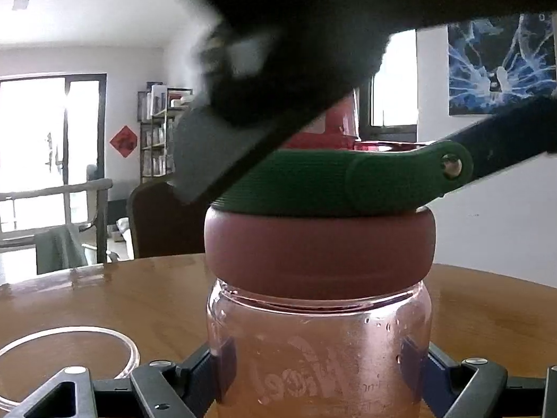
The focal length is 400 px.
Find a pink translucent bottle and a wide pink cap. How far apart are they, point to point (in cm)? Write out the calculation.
Pink translucent bottle: at (318, 308), depth: about 9.5 cm
Wide pink cap: at (351, 258), depth: about 9.2 cm
Offset in the image plane: about 1.4 cm
Depth offset = 9.5 - 9.2 = 0.3 cm
Distance = sqrt(offset in the image plane^2 + depth offset^2) = sqrt(1.4^2 + 0.3^2) = 1.4 cm
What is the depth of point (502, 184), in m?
0.874
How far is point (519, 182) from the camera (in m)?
0.834
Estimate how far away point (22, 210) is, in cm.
337.2
